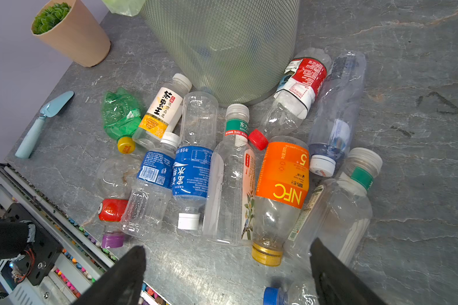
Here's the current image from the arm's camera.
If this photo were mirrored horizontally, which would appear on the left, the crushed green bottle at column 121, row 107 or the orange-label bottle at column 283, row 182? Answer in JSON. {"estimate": "the orange-label bottle"}
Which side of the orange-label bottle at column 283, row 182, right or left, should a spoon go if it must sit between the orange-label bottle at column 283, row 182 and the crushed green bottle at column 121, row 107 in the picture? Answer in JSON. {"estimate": "left"}
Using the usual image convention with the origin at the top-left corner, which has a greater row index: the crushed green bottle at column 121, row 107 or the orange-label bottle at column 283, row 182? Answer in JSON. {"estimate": "the orange-label bottle"}
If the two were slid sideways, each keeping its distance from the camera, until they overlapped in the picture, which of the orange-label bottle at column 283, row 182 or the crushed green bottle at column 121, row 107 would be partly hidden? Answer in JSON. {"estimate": "the crushed green bottle"}
